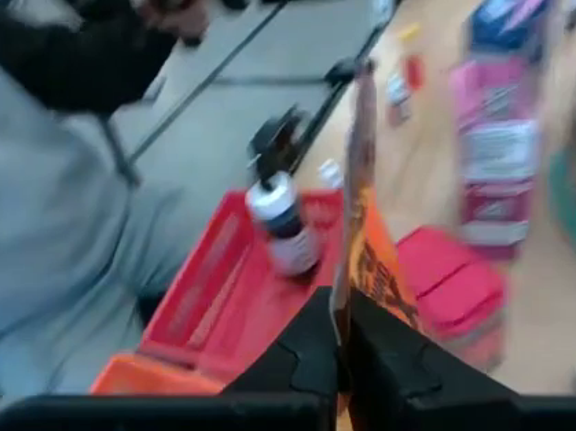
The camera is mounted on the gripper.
closer one (the small bottle at (282, 225), the point at (46, 260)): small bottle at (282, 225)
the point at (58, 276) depth from viewpoint (centimeters): 70.3
Euclidean distance the point at (513, 30) to the small bottle at (282, 225) (centimeters): 21.4
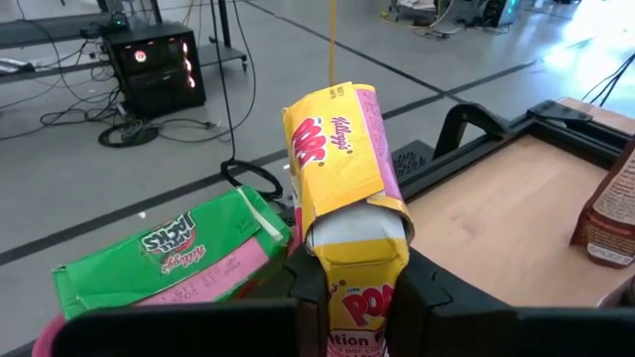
closer one (the yellow cereal box at (342, 169), the point at (474, 56)): yellow cereal box at (342, 169)
the point at (600, 145) depth from viewpoint (centimeters): 38.3
Euclidean distance the point at (600, 145) to the yellow cereal box at (342, 169) (centimeters): 44.7
